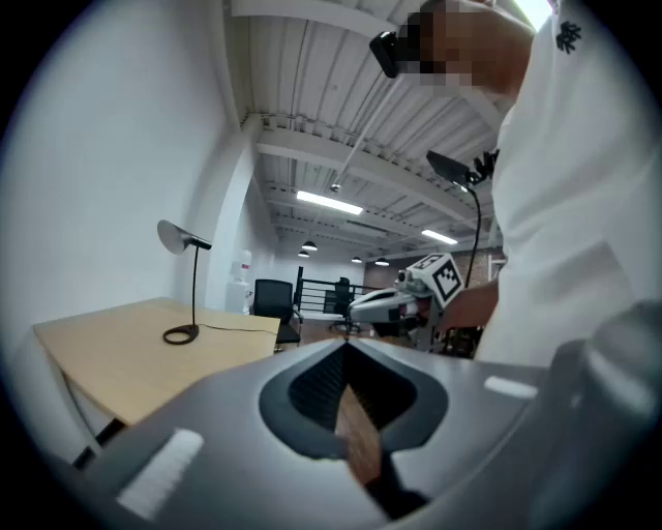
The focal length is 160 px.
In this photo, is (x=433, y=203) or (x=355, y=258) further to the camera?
(x=355, y=258)

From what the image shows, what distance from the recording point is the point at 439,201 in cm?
215.9

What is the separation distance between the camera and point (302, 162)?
222.9cm

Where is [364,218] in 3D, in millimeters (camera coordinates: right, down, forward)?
(779, -1138, 3821)

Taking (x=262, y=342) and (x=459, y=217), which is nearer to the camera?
(x=262, y=342)

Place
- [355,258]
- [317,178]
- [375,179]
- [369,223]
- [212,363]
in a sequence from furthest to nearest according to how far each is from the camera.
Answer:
[355,258] > [369,223] > [317,178] > [375,179] > [212,363]

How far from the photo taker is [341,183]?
8.951 feet

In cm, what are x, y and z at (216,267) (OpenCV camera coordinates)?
(-115.6, 3.6, 133.4)

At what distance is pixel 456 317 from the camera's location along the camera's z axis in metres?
0.23

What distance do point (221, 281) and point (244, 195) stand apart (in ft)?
3.46

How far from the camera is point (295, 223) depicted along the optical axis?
4.46 metres

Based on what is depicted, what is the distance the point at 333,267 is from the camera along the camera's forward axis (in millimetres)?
4893

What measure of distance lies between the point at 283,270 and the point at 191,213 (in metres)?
3.59

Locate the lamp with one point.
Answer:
[178, 238]

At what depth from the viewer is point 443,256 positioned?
227mm

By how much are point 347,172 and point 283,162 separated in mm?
1143

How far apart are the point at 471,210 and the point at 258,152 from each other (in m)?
3.80

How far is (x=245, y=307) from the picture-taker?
73.44 inches
